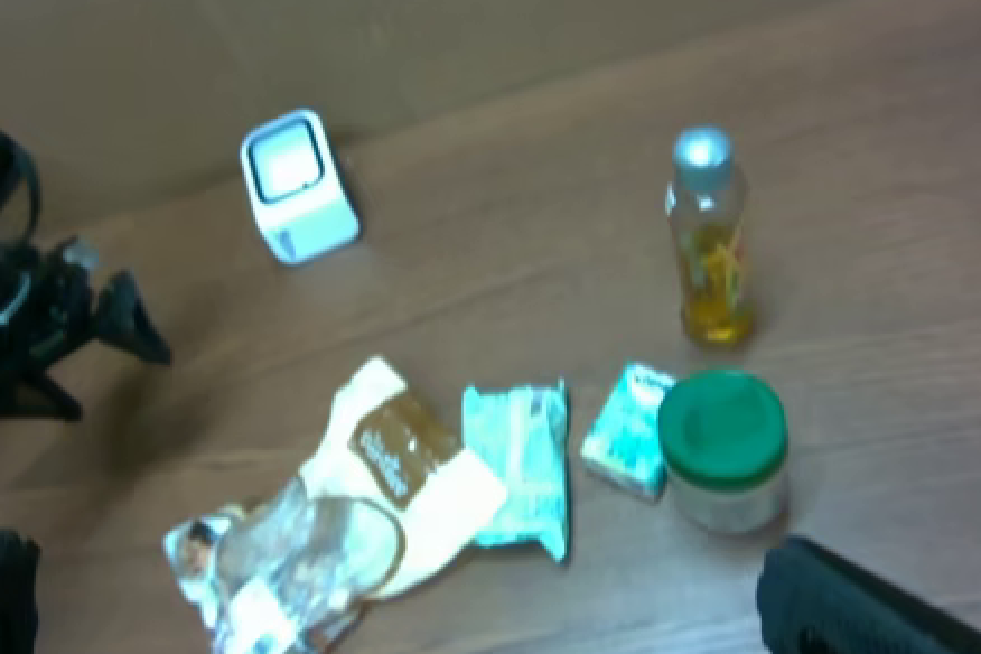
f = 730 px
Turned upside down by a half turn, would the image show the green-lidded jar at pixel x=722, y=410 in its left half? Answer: Yes.
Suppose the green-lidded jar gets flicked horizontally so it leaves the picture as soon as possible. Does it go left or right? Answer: Right.
